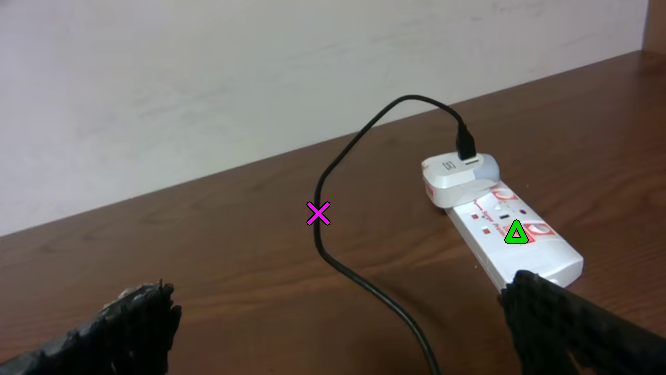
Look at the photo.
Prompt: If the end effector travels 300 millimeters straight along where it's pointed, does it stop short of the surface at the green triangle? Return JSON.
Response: {"answer": false}

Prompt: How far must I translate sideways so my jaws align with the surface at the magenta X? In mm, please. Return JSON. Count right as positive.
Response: {"right_mm": -15}

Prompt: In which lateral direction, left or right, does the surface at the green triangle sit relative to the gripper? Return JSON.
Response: {"answer": "right"}

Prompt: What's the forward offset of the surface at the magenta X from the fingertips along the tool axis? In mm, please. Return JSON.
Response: {"answer_mm": 292}

